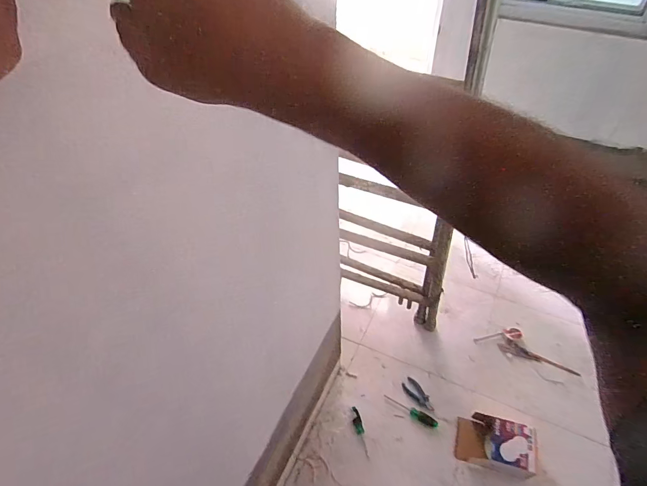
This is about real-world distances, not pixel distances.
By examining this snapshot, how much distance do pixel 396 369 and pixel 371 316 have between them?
12.37 inches

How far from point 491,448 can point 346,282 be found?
1.011m

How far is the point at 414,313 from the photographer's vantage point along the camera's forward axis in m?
1.971

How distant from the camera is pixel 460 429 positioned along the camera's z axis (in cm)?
155.8

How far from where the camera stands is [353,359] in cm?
181.5

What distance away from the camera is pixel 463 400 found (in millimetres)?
1766

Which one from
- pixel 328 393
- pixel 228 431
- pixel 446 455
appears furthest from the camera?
pixel 328 393

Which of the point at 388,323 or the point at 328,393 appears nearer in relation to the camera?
the point at 328,393

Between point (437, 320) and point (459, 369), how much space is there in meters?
0.266

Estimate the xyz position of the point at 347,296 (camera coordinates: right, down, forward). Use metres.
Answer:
(0.135, 0.296, 2.084)

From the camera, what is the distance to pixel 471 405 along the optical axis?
1.773 meters

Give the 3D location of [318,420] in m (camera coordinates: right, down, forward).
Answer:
(-0.018, 0.750, 1.607)

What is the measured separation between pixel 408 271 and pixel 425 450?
1.026 meters

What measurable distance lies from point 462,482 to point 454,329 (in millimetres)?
720

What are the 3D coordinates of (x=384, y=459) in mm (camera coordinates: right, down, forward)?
(249, 875, 1527)

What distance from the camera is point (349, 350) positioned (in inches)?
72.45

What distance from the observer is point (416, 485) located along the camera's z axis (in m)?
1.475

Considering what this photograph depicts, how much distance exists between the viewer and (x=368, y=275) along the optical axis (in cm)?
177.7

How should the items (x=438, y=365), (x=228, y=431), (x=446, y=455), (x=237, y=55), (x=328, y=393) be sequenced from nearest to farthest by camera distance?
(x=237, y=55)
(x=228, y=431)
(x=446, y=455)
(x=328, y=393)
(x=438, y=365)

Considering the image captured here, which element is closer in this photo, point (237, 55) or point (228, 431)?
point (237, 55)

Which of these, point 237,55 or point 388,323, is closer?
point 237,55

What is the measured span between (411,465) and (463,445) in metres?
0.225

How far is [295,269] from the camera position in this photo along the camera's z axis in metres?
0.902
